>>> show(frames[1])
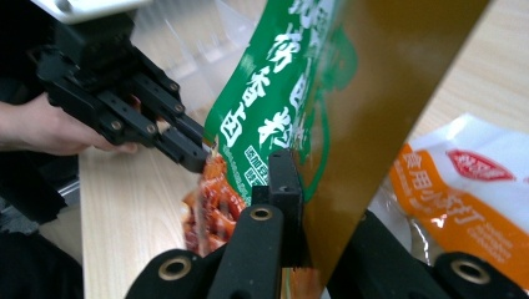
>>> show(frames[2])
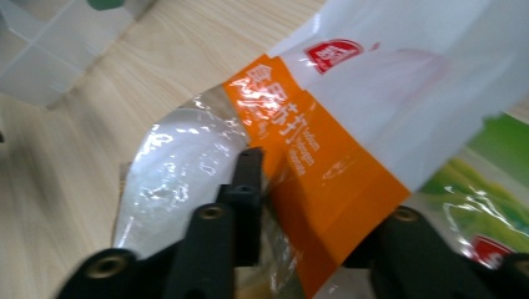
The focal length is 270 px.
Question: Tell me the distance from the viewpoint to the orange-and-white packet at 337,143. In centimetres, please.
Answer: 7.9 centimeters from the camera.

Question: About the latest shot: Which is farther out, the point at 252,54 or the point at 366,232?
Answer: The point at 252,54 is more distant.

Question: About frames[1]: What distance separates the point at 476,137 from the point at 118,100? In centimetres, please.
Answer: It's about 26.9 centimeters.

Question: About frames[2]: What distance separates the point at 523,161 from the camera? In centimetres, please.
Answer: About 11.1 centimeters from the camera.

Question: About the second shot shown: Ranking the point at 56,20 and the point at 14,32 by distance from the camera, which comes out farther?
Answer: The point at 14,32 sits farther back.

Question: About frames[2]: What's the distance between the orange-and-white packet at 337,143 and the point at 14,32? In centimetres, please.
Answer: Just about 41.9 centimeters.

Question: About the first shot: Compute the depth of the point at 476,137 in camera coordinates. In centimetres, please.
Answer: About 20.3 centimeters from the camera.

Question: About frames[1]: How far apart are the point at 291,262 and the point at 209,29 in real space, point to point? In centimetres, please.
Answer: Estimated: 39.0 centimeters.

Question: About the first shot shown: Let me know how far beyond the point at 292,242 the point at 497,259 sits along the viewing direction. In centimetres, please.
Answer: About 4.6 centimeters.

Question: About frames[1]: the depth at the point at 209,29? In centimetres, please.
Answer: Approximately 39.7 centimeters.

